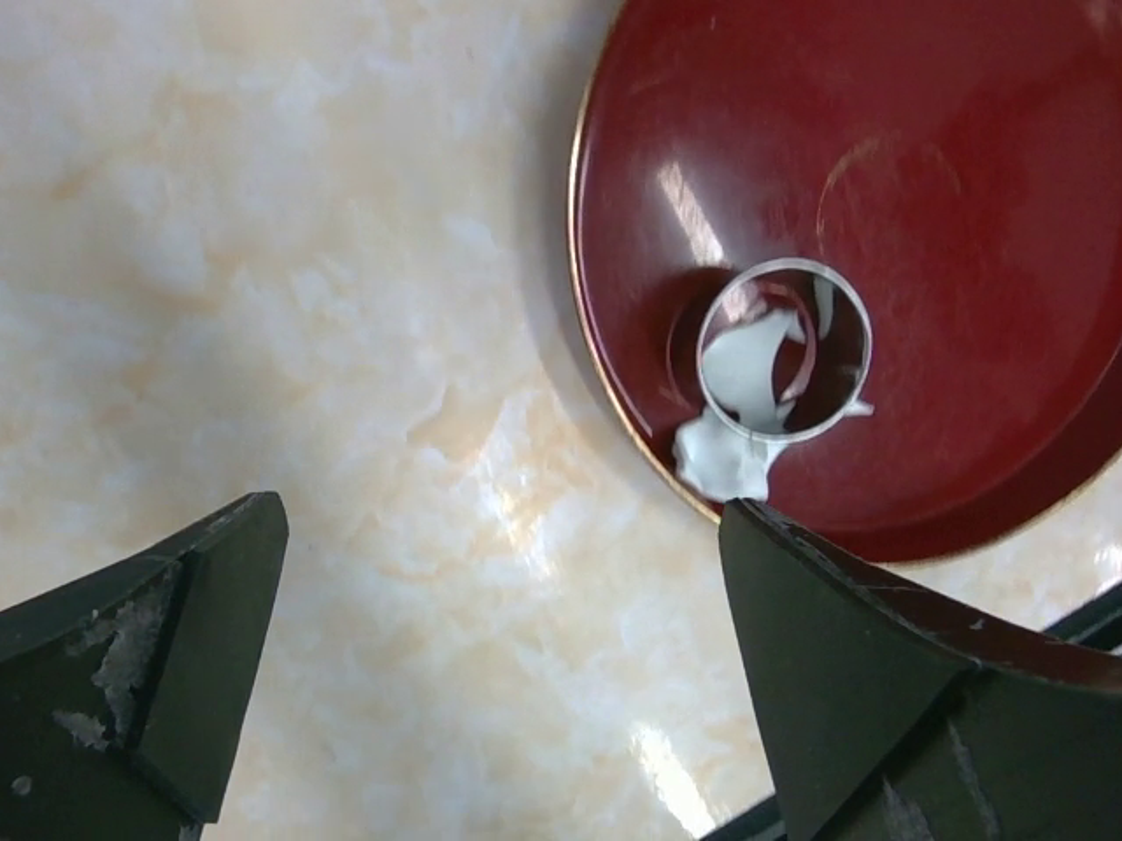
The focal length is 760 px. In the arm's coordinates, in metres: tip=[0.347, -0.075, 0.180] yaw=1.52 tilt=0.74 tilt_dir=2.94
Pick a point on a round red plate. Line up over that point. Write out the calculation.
Round red plate: at (966, 148)
Spot straight below the gripper: (438, 412)
Gap right in the image ≈ 0.229 m
Gap up in the image ≈ 0.114 m
Image right, in the arm's axes = (cos(yaw), sin(yaw)) = (cos(1.52), sin(1.52)) = (0.051, 0.999)
Image up, in the arm's axes = (-sin(yaw), cos(yaw)) = (-0.999, 0.051)
Move = gap right × image right + gap up × image up = 0.229 × (0.051, 0.999) + 0.114 × (-0.999, 0.051) = (-0.102, 0.235) m
New position = tip + move = (0.347, -0.075) + (-0.102, 0.235) = (0.245, 0.160) m
Length of the move = √((-0.102)² + 0.235²) = 0.256 m
Lined up already (within 0.02 m)? 0.256 ≥ 0.02, so no
